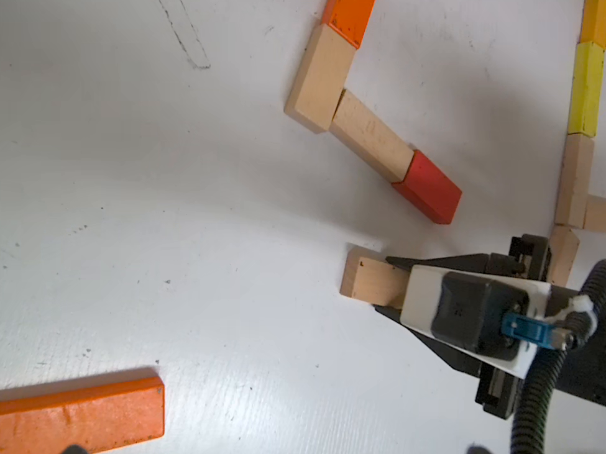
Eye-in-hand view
Comparing the surface at x=578, y=138 and the red block located at x=427, y=186, the smaller distance from the camera belongs to the red block located at x=427, y=186.
Looking at the surface at x=3, y=42 and the surface at x=413, y=390, the one further back is the surface at x=413, y=390.
The scene depth at the surface at x=156, y=109 is 22.9cm.
The 3D distance between the surface at x=578, y=138 and the red block located at x=427, y=186 comes to 22.7cm.
Looking at the surface at x=417, y=378 and the surface at x=354, y=282, the camera sits closer to the surface at x=354, y=282.
The distance from the camera to the surface at x=108, y=127 is 21.6cm.
In the real scene, the surface at x=354, y=282 and the surface at x=413, y=390 are separated by 11.7cm, point to point.
